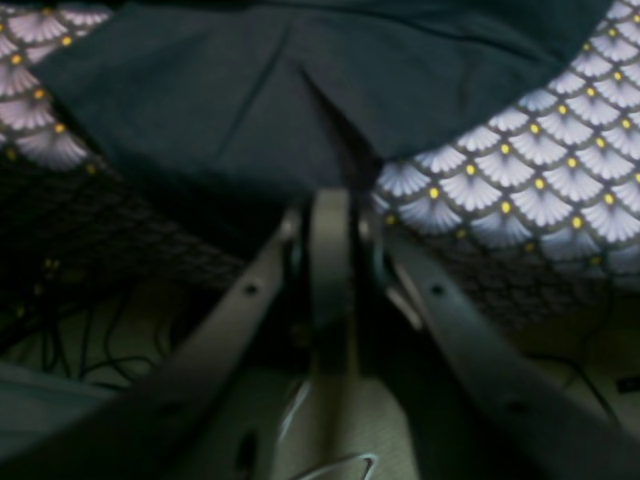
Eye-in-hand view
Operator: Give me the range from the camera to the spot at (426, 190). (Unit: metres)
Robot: That's 0.228 m.
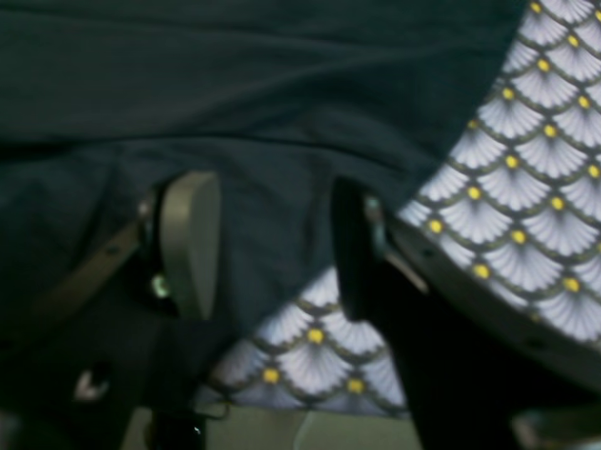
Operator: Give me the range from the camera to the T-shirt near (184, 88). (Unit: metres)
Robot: That's 0.191 m.
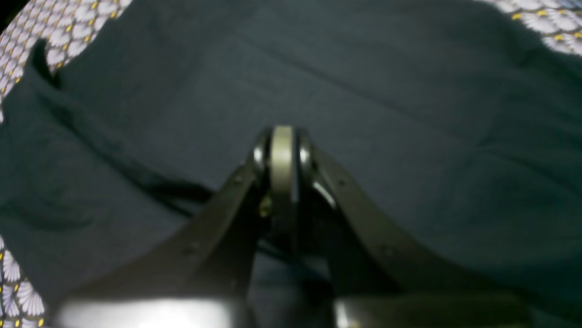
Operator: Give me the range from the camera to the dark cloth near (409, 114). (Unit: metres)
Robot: That's 0.175 m.
